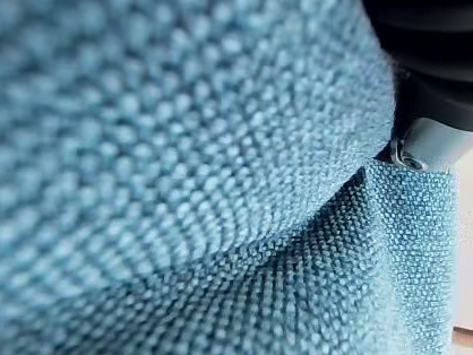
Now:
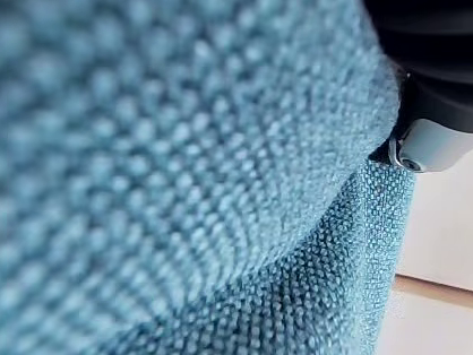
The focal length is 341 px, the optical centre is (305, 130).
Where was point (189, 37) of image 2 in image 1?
moved
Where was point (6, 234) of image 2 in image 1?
moved
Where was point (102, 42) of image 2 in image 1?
moved
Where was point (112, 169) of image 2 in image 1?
moved
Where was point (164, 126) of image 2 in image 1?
moved
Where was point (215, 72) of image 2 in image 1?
moved
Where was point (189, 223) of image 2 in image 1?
moved
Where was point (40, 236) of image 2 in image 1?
moved
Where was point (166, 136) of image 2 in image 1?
moved
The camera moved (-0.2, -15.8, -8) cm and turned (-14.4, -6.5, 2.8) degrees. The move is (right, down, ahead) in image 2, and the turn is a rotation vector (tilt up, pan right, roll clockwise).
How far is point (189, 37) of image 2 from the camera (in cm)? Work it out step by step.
Match in image 1: it moved, so can't triangulate
Depth ≈ 4.5 cm
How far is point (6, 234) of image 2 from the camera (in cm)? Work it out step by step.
Match in image 1: it moved, so can't triangulate
Depth ≈ 4.1 cm
